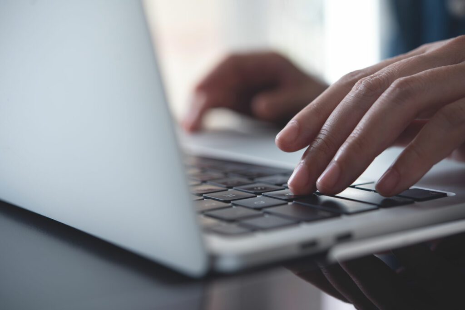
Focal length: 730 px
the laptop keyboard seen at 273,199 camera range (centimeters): 41
